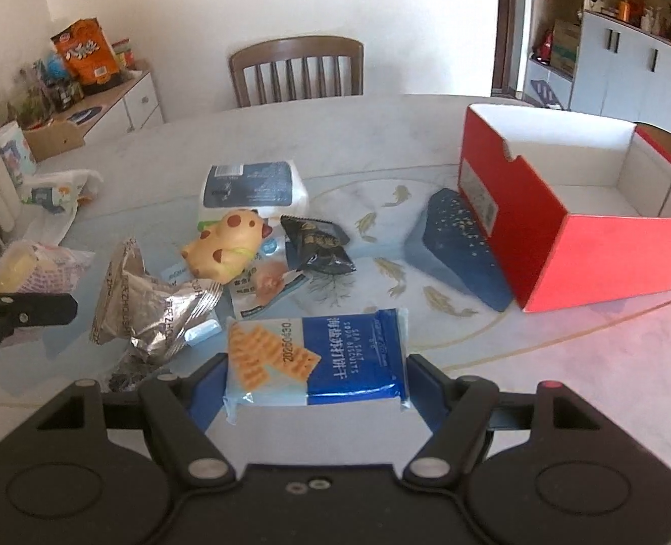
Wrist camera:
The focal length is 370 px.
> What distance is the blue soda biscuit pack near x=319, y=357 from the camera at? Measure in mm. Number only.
135
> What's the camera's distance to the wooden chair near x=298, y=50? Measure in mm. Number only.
1097
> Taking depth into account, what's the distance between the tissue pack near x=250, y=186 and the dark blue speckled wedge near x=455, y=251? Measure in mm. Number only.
213
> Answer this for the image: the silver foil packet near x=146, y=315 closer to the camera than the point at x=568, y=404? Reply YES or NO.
NO.
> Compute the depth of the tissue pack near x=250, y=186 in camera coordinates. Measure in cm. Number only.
36.3
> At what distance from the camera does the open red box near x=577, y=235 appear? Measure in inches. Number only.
9.2
